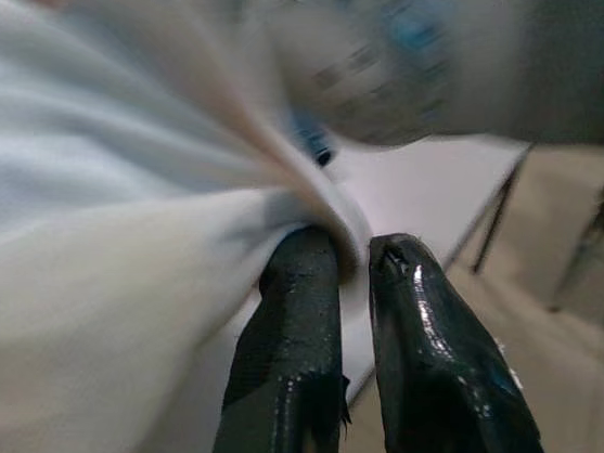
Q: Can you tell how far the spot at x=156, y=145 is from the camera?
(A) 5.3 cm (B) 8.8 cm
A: B
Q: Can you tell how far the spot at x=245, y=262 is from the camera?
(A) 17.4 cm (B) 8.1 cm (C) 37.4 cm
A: B
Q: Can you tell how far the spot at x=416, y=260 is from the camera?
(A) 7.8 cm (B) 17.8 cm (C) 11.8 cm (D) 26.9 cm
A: A
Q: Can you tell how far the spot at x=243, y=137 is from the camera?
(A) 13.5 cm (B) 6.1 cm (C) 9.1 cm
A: C
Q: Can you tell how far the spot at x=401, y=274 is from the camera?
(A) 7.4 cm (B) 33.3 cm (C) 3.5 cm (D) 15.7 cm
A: A
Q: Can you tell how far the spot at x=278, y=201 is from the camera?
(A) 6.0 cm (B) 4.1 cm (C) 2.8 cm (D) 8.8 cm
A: D
